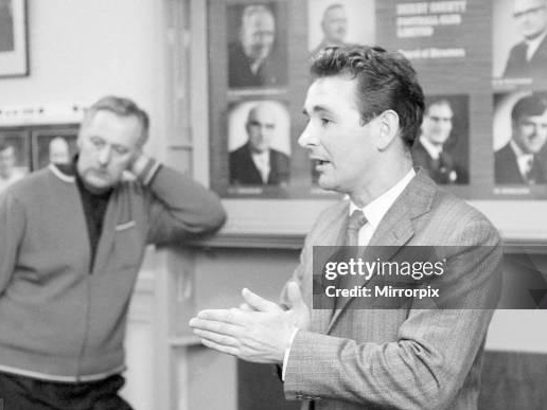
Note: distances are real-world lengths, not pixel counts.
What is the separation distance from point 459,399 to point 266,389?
47.9 inches

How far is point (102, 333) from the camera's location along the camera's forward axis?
2200 mm

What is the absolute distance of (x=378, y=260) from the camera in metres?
1.36

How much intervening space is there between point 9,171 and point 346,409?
6.31ft

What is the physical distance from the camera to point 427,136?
7.28 feet

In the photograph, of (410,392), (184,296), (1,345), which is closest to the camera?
(410,392)

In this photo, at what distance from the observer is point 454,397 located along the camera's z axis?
132 cm

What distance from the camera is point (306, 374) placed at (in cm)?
127

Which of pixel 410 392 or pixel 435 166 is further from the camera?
pixel 435 166

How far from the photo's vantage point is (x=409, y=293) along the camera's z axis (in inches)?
52.0

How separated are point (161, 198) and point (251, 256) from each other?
1.13 ft

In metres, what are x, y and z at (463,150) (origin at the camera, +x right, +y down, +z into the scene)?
(0.50, -0.14, 2.18)

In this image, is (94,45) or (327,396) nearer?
(327,396)

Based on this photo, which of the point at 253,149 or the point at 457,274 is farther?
the point at 253,149

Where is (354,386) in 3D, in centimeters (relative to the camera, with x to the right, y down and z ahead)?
(12, 28, 125)

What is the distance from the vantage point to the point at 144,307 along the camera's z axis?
269 centimetres

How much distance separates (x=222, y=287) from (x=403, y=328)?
1.33m

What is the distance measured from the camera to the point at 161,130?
2.59 m

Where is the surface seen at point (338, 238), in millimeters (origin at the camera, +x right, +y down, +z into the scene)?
(118, 61, 1485)

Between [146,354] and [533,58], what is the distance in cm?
151

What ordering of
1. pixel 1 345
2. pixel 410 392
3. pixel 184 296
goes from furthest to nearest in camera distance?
pixel 184 296, pixel 1 345, pixel 410 392

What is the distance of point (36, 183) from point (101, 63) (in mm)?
660

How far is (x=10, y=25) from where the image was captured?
2.80m
